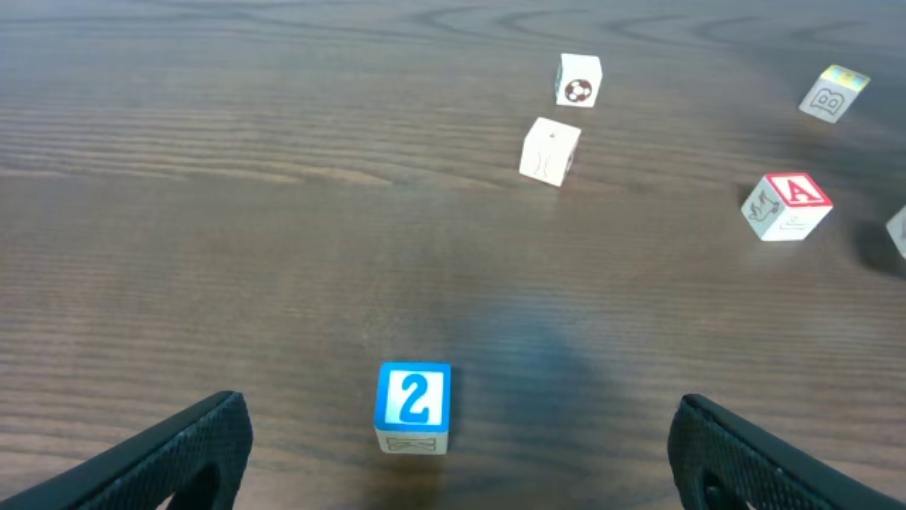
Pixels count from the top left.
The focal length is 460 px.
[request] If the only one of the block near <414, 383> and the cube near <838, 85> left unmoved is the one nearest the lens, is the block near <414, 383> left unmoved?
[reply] Yes
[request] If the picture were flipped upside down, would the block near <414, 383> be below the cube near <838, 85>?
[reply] No
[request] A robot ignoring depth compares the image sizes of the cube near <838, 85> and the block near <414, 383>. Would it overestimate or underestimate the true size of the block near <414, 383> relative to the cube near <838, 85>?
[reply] Overestimate
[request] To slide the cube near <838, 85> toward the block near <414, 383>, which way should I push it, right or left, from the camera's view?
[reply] Left
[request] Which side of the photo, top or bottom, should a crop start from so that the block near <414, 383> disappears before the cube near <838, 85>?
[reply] Bottom
